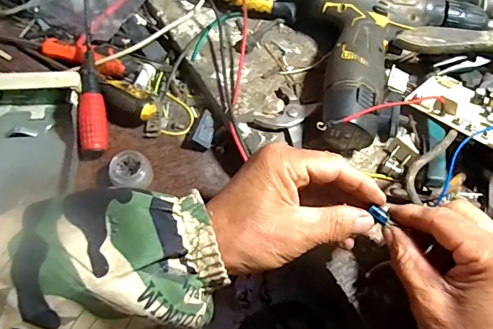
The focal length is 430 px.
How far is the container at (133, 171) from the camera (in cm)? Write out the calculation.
Opposite edges: (107, 171), (153, 171)
True size: about 4.0 cm
Size in the image = 153 - 107 = 46 px
Distance = focal length * true size / size in the image = 430 * 4.0 / 46 = 37.4 cm
